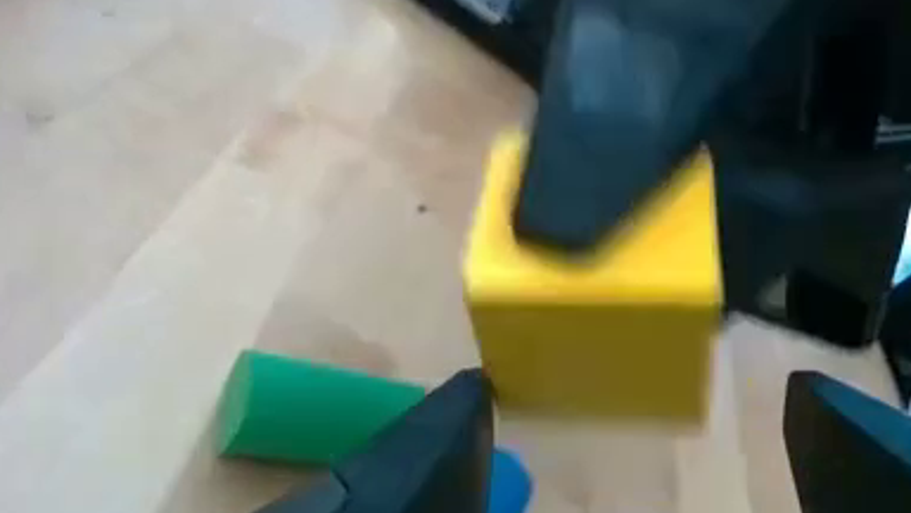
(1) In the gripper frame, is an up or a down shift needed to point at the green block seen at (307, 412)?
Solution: Down
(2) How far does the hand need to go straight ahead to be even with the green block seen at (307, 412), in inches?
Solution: 3.8 inches
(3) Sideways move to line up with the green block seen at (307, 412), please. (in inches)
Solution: Left by 3.3 inches
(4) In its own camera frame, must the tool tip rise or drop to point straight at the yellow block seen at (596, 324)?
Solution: Up
